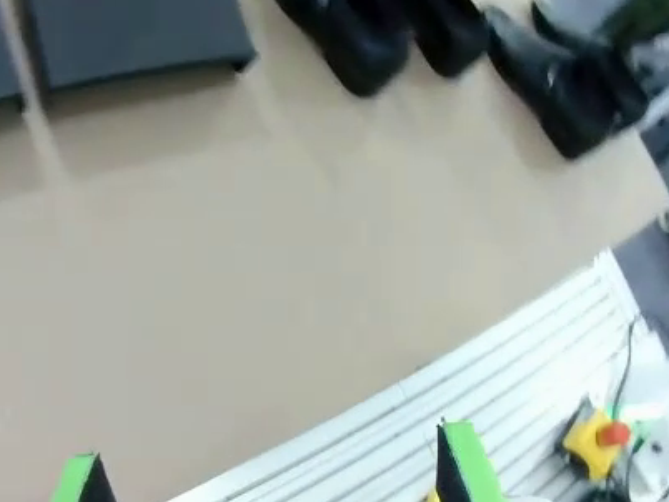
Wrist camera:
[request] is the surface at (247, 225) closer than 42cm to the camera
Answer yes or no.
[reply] no
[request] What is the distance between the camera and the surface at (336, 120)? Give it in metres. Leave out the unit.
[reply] 0.690
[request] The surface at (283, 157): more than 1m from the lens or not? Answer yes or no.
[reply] no
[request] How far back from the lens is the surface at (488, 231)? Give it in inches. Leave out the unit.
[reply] 28.7
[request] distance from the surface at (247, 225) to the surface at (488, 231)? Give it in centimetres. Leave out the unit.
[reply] 30.6
